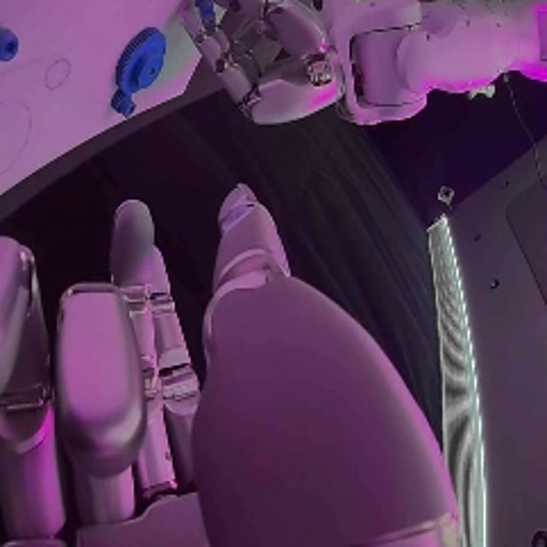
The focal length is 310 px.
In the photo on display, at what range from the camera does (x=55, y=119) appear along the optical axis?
0.21 m

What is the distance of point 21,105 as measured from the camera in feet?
0.54

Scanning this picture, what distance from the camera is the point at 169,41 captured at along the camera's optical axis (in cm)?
29.9

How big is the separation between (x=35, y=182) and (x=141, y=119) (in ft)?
0.57

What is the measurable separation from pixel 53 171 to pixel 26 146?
3.65 inches

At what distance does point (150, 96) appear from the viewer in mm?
353

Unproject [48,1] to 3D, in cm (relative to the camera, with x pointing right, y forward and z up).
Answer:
(-13.2, 13.0, 14.1)

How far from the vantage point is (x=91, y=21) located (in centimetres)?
17.7

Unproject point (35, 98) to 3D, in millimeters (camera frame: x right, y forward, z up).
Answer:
(-175, 174, 112)

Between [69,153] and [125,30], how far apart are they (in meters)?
0.14

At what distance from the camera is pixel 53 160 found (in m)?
0.27

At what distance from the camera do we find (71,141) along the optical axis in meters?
0.26

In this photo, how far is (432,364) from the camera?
83.76 inches

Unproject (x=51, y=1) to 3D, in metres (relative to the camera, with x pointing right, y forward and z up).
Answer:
(-0.131, 0.132, 0.142)

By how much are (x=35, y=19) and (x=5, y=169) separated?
11.1cm

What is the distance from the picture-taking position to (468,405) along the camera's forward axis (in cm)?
213.1
